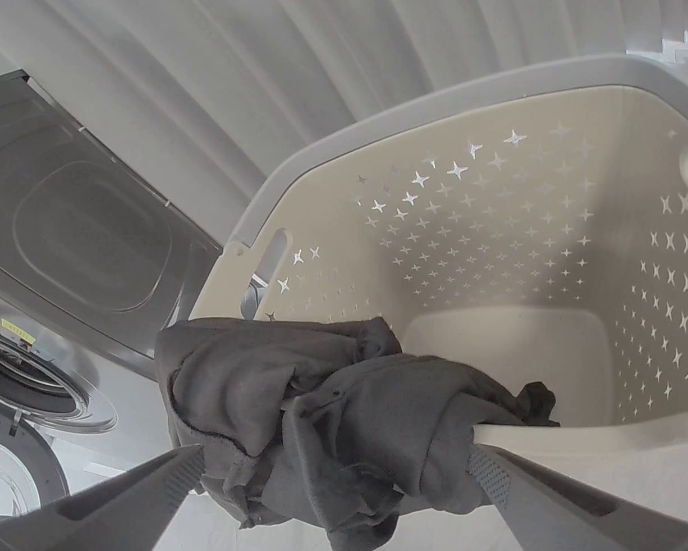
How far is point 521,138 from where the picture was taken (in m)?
0.221

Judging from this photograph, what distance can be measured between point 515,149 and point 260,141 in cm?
51.8

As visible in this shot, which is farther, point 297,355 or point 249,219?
point 249,219

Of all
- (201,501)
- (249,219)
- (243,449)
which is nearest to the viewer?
(243,449)

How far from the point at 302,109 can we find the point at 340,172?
40.2 centimetres

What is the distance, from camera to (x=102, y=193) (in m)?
0.426

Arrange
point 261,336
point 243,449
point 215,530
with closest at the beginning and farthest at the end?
point 243,449 → point 261,336 → point 215,530

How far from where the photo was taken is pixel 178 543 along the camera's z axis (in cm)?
46.2

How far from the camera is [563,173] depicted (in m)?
0.228

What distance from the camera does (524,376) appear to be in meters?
0.363

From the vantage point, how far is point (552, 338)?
366 millimetres

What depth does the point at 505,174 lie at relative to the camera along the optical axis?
25.5 centimetres

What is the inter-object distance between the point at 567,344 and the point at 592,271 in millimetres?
118

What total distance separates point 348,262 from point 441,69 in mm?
497

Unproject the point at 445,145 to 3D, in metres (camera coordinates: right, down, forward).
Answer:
(0.094, -0.122, 0.254)

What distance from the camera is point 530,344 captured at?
15.02 inches

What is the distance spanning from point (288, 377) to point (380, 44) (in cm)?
65.0

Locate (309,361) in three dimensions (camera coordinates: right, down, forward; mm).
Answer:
(-19, 46, 153)

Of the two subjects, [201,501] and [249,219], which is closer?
[249,219]

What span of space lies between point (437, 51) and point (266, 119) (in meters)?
0.393

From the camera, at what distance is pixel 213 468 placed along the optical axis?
13.0 cm

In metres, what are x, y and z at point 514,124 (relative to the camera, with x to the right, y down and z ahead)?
(0.144, -0.130, 0.214)

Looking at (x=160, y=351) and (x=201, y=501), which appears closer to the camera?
(x=160, y=351)
